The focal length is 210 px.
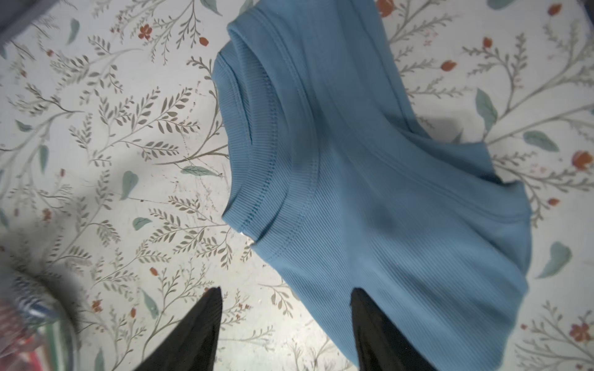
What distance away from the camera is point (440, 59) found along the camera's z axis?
6.07 inches

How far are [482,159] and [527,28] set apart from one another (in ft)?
0.29

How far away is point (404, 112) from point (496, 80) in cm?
6.4

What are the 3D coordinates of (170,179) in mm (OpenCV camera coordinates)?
(-114, -2, 203)

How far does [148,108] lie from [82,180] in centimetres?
10.9

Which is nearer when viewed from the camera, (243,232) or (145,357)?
(243,232)

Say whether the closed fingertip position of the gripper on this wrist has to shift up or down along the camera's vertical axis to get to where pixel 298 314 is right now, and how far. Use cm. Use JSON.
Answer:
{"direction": "down", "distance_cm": 5.8}

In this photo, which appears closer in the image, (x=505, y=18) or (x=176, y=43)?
(x=505, y=18)

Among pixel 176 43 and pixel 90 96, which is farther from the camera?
pixel 90 96

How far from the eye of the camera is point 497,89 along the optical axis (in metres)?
0.15

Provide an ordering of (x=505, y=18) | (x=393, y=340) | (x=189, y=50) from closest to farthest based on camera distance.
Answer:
(x=393, y=340) < (x=505, y=18) < (x=189, y=50)

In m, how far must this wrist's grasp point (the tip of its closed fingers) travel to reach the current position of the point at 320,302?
0.09

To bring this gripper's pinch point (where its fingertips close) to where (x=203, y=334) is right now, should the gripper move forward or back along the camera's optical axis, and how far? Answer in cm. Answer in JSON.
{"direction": "back", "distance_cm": 1.8}

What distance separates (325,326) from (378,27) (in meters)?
0.23

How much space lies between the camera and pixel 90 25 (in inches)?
8.47

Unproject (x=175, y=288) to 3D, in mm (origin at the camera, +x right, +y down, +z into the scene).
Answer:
(-111, 98, 206)

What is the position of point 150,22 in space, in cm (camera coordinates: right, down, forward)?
(-13.2, -14.4, 20.1)

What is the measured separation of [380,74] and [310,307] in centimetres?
18.4

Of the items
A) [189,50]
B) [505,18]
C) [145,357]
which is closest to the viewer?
[505,18]

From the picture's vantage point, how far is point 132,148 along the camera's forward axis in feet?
0.69

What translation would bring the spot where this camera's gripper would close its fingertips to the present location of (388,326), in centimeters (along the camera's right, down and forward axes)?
(3.3, -0.6, -2.6)

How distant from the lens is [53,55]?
226mm

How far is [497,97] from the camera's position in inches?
5.84

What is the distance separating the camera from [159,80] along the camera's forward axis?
7.91 inches

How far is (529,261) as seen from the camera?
0.14 metres

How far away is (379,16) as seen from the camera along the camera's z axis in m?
0.16
